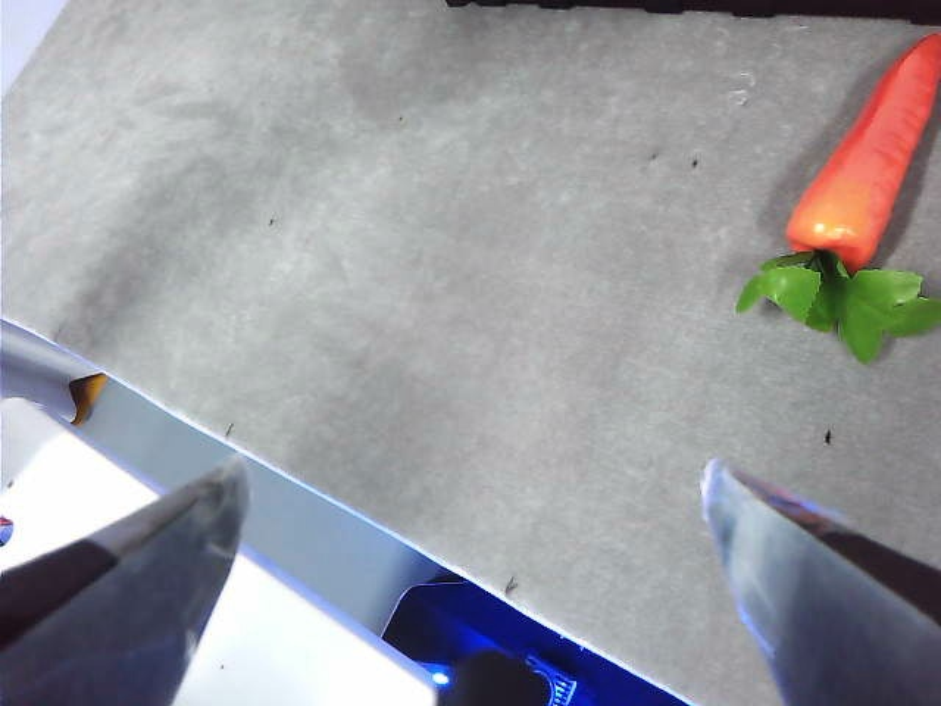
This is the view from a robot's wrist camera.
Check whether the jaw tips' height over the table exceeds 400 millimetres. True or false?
false
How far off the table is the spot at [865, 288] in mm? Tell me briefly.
Its height is 32 millimetres.
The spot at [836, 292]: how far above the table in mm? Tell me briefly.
Its height is 18 millimetres.
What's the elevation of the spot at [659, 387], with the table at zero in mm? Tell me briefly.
It's 0 millimetres up.
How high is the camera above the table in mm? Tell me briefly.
The camera is at 324 millimetres.
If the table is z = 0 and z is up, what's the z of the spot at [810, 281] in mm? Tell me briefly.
Its height is 46 millimetres.
